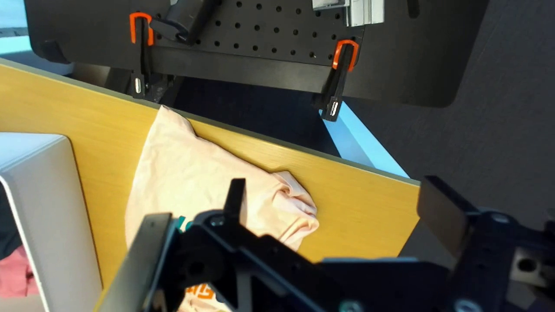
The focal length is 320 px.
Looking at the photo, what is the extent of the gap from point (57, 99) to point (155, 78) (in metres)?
0.188

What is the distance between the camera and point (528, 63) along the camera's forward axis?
125.7 cm

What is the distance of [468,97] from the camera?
1.317 m

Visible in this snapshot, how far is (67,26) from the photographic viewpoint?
1.398 feet

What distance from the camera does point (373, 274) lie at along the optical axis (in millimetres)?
90

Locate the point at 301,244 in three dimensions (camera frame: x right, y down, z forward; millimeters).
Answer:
(46, 173, 629)

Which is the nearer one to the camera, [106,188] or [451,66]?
[451,66]

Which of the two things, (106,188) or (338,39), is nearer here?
(338,39)

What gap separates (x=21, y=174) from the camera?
16.74 inches

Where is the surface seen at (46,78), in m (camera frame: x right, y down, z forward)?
(-0.367, -0.125, 0.505)

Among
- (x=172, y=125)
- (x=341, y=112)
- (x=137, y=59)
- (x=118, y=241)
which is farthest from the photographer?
(x=341, y=112)

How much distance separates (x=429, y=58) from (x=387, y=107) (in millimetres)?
925

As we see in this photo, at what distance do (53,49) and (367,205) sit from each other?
0.555 metres

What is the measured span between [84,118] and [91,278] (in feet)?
1.012

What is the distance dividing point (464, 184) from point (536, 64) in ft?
1.853

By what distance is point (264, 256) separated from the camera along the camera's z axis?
0.299 feet

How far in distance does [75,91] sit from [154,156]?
6.21 inches

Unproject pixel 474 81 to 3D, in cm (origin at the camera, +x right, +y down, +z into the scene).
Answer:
(79.3, -30.5, 128.9)

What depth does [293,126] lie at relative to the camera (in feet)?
4.186

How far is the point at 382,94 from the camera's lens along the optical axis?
18.36 inches

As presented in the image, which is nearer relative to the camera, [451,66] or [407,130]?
[451,66]

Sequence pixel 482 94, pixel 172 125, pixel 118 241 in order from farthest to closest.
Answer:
pixel 482 94 → pixel 118 241 → pixel 172 125

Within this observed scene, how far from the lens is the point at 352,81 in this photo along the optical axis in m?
0.458
